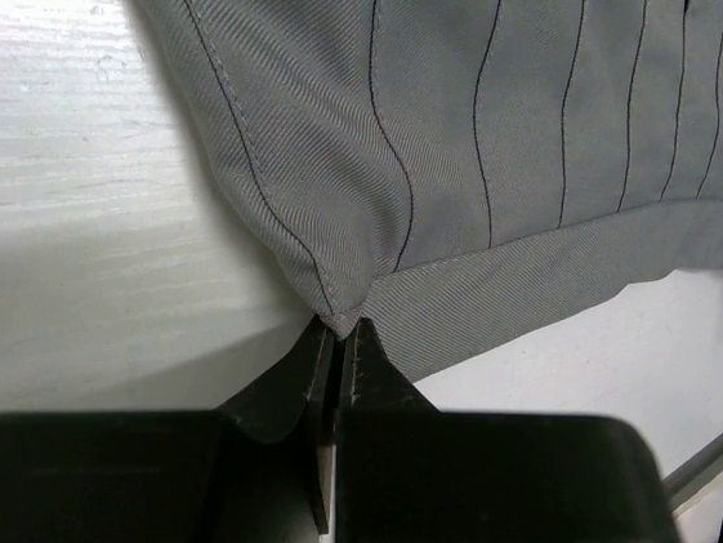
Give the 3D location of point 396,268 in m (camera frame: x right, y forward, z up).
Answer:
(0.011, 0.162, 0.001)

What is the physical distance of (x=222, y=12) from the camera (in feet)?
0.368

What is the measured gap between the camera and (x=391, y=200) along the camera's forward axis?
14.8 centimetres

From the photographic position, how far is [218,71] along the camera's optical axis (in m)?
0.114

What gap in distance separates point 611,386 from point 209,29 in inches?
10.17

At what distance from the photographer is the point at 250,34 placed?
4.60 inches

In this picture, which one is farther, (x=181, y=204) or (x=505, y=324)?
(x=505, y=324)

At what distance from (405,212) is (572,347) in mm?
134

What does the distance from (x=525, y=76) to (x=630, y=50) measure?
0.064 m

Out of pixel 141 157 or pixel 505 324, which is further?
pixel 505 324

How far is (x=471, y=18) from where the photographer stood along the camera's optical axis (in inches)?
6.04

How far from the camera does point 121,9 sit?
0.353ft

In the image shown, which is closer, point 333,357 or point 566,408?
point 333,357

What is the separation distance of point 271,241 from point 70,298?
4.8 cm

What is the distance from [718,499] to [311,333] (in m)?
0.438

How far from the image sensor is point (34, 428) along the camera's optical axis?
3.3 centimetres

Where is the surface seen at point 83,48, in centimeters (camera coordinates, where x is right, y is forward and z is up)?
(-5.9, 10.6, 4.7)

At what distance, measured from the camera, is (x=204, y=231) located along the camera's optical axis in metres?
0.129

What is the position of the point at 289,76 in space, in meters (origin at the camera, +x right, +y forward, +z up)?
(-0.018, 0.124, 0.048)

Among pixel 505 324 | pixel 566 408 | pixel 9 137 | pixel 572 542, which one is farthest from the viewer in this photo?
pixel 566 408

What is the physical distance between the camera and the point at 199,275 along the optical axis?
0.131 metres

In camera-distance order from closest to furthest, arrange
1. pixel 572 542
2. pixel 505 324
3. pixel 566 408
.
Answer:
pixel 572 542 < pixel 505 324 < pixel 566 408

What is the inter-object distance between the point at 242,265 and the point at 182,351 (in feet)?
0.090
